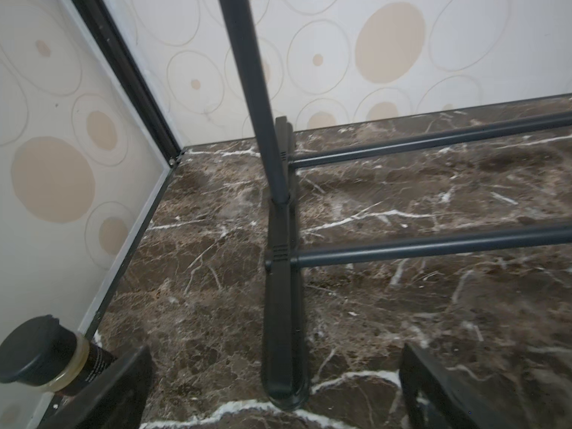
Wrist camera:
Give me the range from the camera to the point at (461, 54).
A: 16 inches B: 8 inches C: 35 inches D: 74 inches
A: 16 inches
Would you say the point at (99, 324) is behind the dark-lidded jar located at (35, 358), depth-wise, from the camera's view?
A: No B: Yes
B: Yes
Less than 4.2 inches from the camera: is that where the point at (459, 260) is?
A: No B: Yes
A: No
